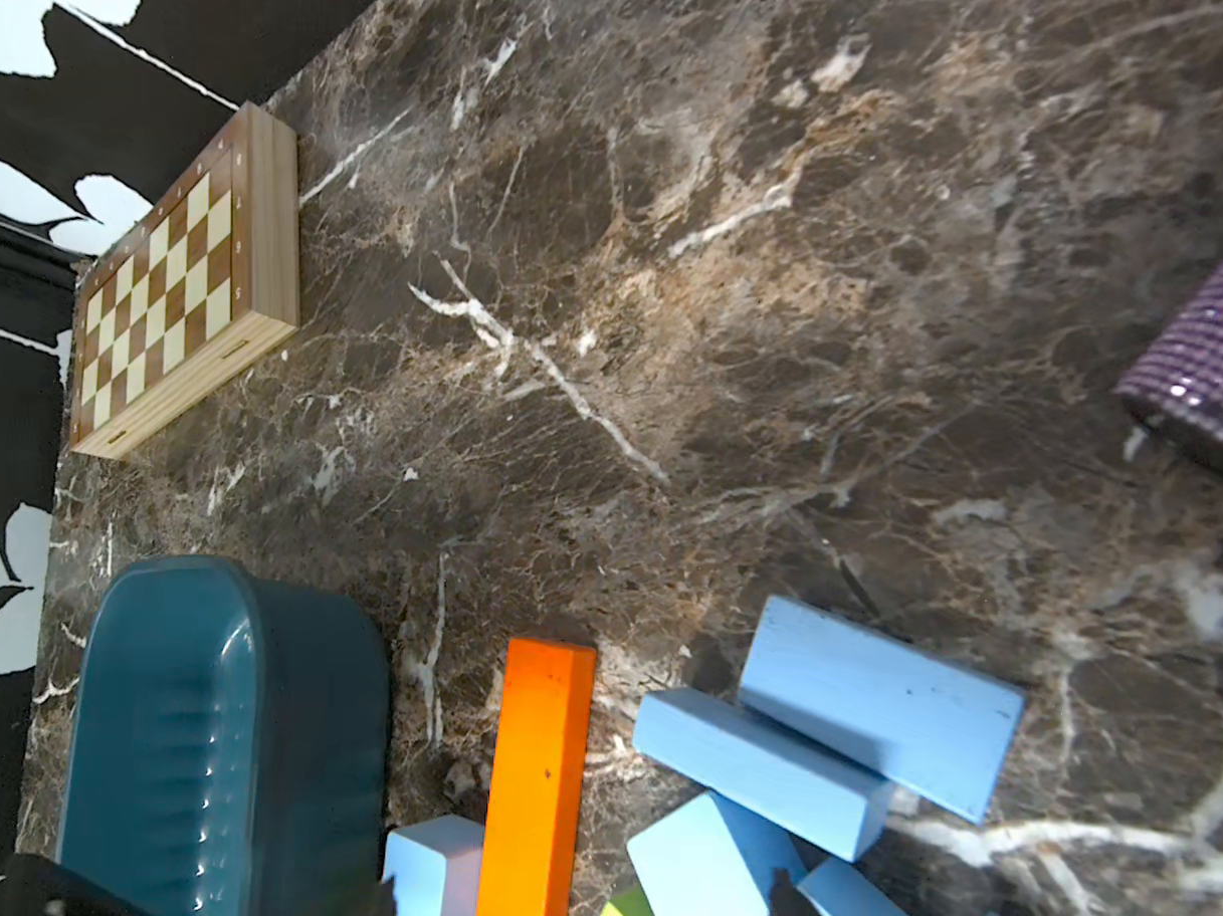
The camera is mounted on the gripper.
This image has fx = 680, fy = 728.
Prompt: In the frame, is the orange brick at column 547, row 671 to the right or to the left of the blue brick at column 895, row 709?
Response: Left.

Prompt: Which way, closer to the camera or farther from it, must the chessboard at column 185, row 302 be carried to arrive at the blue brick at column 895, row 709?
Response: Closer.

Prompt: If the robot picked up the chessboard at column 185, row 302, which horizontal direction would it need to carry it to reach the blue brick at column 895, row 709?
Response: Right.

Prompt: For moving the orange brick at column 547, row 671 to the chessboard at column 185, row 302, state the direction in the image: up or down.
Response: Up.

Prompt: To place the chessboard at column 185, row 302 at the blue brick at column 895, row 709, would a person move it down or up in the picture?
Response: Down.

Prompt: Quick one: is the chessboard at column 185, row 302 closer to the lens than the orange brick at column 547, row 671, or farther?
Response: Farther.

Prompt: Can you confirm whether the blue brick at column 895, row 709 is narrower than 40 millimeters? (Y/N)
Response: Y.

